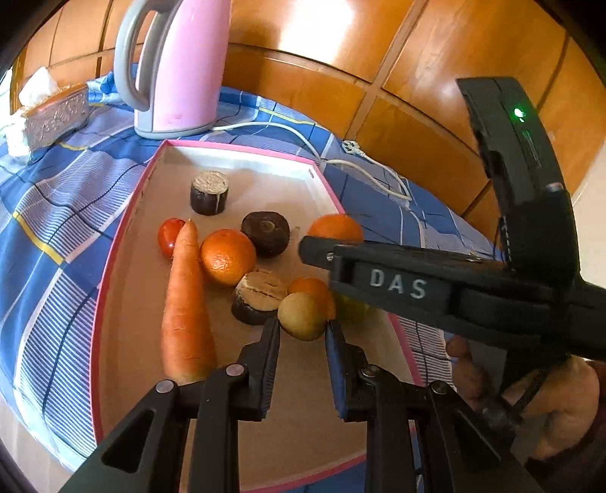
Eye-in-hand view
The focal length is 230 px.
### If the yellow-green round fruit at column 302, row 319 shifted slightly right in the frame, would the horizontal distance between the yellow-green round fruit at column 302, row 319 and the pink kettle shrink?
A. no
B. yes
A

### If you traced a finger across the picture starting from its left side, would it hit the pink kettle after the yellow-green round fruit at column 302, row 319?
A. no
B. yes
A

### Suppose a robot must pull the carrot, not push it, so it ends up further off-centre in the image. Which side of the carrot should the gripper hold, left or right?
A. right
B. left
B

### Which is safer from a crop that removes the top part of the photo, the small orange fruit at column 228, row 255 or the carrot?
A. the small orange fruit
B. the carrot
B

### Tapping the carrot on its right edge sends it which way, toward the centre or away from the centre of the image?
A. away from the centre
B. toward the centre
A

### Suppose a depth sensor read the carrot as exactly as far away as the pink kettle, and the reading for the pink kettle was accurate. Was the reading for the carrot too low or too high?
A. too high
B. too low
A

